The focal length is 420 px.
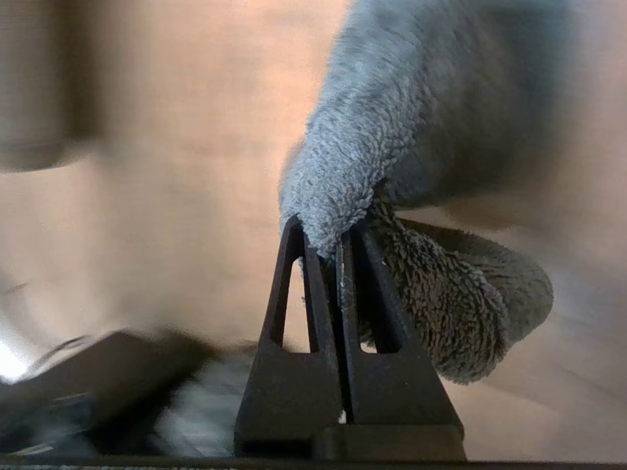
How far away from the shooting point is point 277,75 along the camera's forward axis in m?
0.24

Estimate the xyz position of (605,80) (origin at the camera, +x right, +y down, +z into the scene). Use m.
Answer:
(0.104, -0.055, 0.155)

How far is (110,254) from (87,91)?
0.714 ft

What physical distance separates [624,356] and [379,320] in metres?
0.17

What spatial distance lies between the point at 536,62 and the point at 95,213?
0.46 m

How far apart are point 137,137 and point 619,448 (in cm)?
39.1

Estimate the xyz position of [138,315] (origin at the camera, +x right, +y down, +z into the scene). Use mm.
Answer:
(-238, 110, 554)

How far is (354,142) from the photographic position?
0.360 feet

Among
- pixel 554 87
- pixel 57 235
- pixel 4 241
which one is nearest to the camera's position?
pixel 554 87

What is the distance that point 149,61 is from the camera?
0.973ft

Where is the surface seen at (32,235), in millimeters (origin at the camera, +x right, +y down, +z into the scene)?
(-456, 2, 651)

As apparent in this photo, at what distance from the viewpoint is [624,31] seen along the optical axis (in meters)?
0.15

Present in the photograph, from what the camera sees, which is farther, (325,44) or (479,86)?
(325,44)

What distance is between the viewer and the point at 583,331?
0.21 m

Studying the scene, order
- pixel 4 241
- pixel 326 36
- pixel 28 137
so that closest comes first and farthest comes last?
pixel 326 36
pixel 28 137
pixel 4 241

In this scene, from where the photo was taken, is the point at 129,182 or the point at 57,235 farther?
the point at 57,235

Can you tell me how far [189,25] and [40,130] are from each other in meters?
0.19

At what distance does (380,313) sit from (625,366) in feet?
0.59

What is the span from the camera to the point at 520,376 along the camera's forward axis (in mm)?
243

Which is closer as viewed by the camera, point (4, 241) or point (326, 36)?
point (326, 36)

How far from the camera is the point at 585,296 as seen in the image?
0.652 feet

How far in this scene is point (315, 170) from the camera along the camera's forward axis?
110 millimetres

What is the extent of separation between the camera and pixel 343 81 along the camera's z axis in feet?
0.40
